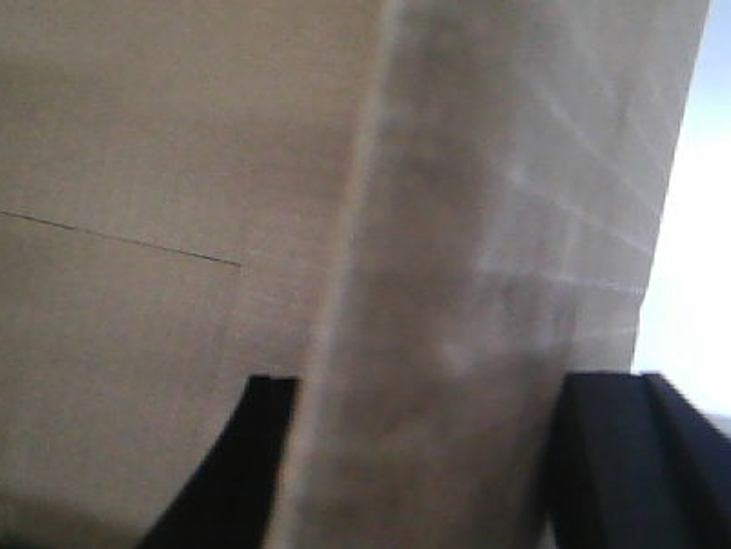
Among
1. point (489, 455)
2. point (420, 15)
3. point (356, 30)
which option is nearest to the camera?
point (420, 15)

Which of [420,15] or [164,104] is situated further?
[164,104]

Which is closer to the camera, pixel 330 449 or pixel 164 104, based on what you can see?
pixel 330 449

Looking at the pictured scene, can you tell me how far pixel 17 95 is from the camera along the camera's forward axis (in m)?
0.400

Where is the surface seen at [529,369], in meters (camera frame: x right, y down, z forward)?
(0.018, 0.011, 0.100)

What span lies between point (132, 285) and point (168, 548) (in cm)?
29.9

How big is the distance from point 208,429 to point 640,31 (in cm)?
26.4

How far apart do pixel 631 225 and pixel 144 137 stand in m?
0.247

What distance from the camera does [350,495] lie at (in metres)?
0.068

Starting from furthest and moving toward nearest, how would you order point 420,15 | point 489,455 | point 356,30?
point 356,30
point 489,455
point 420,15

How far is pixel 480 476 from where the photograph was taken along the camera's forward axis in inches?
3.42

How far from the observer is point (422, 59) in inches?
2.63

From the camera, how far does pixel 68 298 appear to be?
1.259 feet

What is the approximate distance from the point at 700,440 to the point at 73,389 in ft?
1.074

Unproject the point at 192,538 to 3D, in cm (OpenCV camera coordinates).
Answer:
(-1.6, 2.4, 8.7)

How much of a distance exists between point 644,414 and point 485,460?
2.4 cm

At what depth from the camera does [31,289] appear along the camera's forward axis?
39.1 cm

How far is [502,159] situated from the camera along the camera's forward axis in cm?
8.0

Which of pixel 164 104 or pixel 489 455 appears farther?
pixel 164 104

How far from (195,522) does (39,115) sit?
34.0cm

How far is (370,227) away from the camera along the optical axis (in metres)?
0.067

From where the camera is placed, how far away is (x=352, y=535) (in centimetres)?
6.9

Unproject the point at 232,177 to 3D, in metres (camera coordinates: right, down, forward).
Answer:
(-0.052, -0.038, 0.359)
